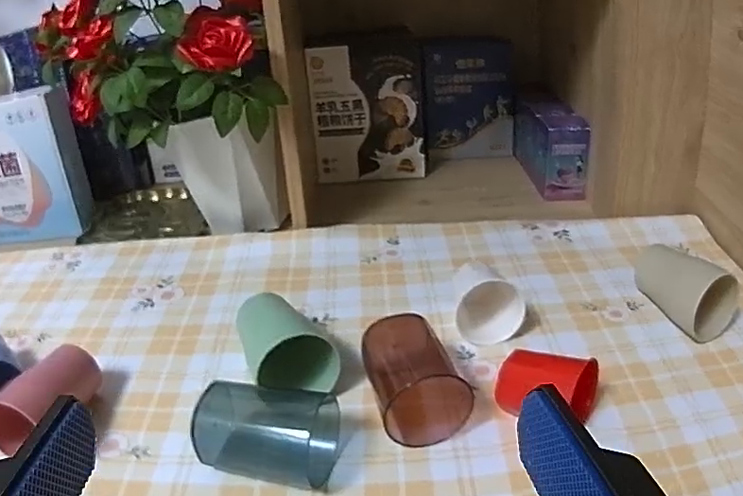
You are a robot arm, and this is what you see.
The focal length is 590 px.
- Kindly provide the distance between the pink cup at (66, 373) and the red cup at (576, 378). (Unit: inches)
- ~15.7 inches.
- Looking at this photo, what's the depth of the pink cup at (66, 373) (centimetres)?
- ~45.5 centimetres.
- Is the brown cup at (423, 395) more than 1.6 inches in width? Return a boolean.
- True
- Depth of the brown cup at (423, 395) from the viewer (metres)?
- ~0.398 metres.
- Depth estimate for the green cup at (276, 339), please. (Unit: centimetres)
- ~44.2 centimetres.
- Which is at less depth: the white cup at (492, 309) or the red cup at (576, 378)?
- The red cup.
